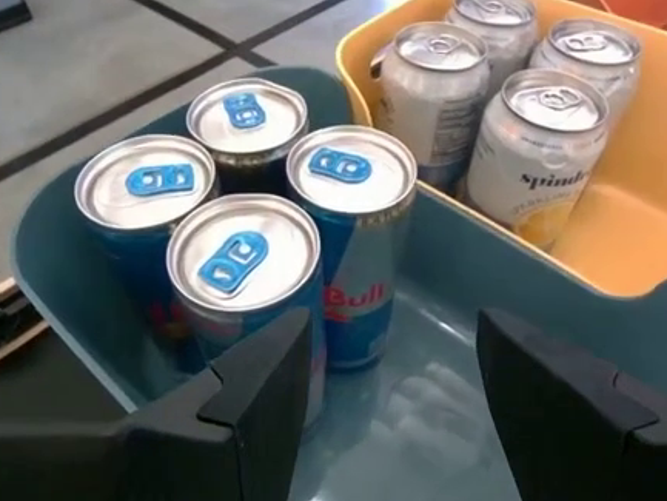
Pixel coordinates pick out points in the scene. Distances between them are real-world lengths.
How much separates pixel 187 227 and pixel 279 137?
0.209 feet

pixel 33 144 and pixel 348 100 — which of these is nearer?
pixel 348 100

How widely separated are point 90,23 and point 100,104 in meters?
0.631

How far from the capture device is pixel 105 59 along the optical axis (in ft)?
6.659

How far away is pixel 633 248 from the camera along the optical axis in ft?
1.152

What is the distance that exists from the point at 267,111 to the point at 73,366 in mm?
191

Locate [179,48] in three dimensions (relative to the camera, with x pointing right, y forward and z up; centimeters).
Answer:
(-64.5, 209.7, 84.7)

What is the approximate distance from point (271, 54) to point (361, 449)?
2.055 metres

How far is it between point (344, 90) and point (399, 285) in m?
0.130

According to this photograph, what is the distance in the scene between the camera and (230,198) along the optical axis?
0.634ft

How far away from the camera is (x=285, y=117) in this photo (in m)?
0.232

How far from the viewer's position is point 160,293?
0.215 m

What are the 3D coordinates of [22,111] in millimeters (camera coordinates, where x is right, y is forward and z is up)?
(-1112, 1803, 496)

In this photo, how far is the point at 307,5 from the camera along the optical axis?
7.813ft

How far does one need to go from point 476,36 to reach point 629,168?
0.548 ft

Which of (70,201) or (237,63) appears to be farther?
(237,63)

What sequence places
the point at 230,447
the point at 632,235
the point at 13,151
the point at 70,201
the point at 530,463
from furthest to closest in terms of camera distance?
the point at 13,151
the point at 632,235
the point at 70,201
the point at 530,463
the point at 230,447

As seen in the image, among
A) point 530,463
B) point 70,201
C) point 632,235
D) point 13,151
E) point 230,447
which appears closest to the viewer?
point 230,447

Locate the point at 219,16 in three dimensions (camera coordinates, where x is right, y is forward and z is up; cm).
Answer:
(-52.2, 228.6, 107.5)

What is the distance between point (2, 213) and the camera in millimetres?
1493

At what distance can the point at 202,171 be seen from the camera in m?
0.207

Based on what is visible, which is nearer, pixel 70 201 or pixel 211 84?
pixel 70 201

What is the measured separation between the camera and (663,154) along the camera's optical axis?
0.347 metres
